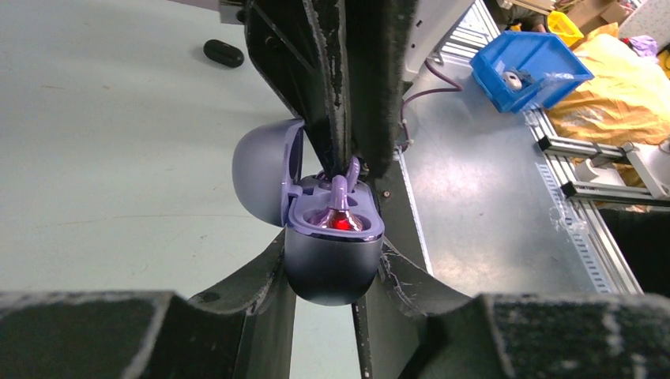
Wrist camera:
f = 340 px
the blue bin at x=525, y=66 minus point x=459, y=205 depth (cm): 26.4
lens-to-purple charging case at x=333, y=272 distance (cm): 8.7
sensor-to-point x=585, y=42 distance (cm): 128.1
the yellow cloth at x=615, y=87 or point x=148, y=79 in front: point x=148, y=79
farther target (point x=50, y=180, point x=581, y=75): point x=581, y=75
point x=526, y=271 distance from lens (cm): 56.3
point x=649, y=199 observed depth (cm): 76.3
